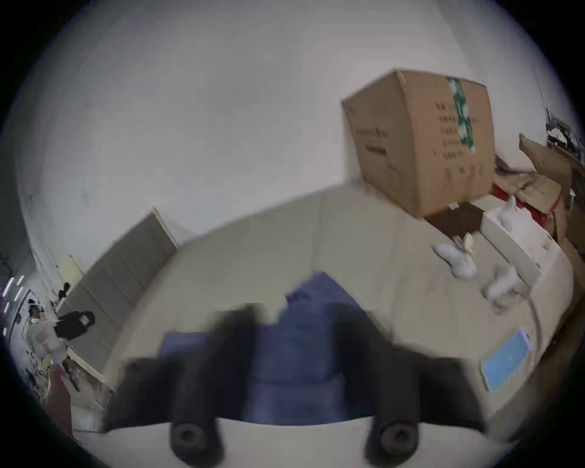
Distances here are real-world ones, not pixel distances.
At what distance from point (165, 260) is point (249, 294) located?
97.1 centimetres

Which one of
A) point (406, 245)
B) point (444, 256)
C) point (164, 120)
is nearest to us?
point (444, 256)

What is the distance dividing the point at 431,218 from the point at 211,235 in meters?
1.24

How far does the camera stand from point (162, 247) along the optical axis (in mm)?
1066

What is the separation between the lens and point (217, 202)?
1.10m

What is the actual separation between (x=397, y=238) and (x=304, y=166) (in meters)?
0.72

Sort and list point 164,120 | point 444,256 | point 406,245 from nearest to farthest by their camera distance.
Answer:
point 444,256 < point 406,245 < point 164,120

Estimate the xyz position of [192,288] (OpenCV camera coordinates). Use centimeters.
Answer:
(-43.6, 23.4, 65.1)

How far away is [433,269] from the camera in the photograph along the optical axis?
1.115 feet

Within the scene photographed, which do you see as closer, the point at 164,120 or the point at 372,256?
the point at 372,256

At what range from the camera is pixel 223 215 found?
114.8 cm

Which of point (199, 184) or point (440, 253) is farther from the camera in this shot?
point (199, 184)

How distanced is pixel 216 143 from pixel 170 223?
741mm

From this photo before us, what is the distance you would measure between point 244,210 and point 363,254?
87.2 centimetres

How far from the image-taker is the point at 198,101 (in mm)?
743

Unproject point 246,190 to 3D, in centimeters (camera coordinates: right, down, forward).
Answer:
(-29.3, -28.0, 106.8)

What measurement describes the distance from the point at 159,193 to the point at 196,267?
0.74m

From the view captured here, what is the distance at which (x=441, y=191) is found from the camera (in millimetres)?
452

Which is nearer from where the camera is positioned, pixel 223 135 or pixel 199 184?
pixel 223 135

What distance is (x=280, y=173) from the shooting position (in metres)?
1.02

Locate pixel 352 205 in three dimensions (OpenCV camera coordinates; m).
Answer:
(0.275, -0.131, 0.756)

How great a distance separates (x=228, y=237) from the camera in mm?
963

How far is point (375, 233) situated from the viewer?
0.54 m
